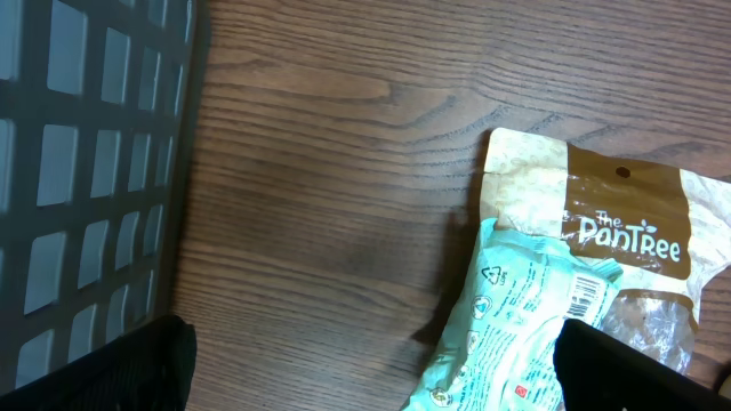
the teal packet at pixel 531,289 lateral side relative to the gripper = right
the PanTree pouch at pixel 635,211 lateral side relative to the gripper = right
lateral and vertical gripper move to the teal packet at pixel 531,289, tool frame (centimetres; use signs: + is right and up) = (8.1, -4.4)
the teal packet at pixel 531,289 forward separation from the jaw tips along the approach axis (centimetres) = 7.4
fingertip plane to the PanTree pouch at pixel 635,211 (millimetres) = 104
